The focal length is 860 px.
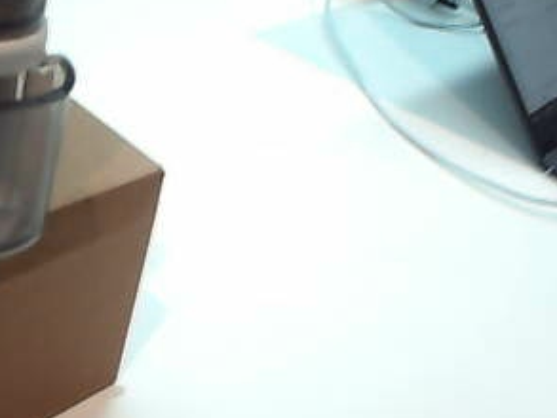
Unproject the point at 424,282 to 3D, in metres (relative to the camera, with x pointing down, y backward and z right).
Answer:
(0.035, -0.417, 0.070)

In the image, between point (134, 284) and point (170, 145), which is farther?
point (170, 145)

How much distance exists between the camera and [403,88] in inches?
23.94

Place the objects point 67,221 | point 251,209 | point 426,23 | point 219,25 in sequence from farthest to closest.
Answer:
point 426,23 → point 219,25 → point 251,209 → point 67,221

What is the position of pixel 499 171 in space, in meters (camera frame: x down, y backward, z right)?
(-0.023, -0.537, 0.135)

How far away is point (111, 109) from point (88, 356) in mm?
217

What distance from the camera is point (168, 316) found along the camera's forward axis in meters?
0.349

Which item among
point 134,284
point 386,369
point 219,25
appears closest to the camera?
point 134,284

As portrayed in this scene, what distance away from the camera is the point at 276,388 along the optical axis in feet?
1.086

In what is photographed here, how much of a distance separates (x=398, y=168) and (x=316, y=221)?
9.2cm

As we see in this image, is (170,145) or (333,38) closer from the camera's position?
(170,145)

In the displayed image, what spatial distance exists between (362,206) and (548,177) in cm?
15.3

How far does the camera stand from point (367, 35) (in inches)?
26.69

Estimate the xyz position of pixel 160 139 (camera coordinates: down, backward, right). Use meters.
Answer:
(-0.037, -0.462, -0.064)

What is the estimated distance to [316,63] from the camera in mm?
604

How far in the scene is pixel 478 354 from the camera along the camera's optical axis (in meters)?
0.382

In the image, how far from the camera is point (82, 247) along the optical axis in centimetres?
25.3

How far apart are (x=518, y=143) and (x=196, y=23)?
9.26 inches

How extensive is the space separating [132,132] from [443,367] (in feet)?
0.676

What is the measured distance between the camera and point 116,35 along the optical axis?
1.831 ft

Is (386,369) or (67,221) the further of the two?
(386,369)

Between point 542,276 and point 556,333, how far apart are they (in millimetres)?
47

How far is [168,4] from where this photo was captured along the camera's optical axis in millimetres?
621
